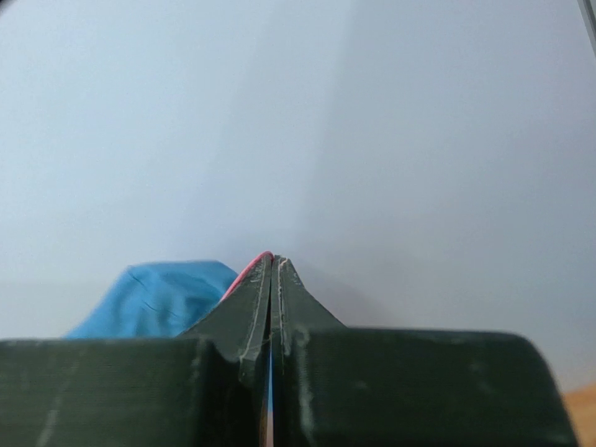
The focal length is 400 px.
**Question:** Relative to the camera, is the spot at pixel [171, 42] farther off than the spot at pixel [511, 224]? (yes/no)
**Answer:** no

**Question:** Please report the distance between the lens and the spot at pixel [542, 187].
**Answer:** 0.543 m

**Question:** depth of the spot at pixel [459, 118]
**Answer:** 0.500 m

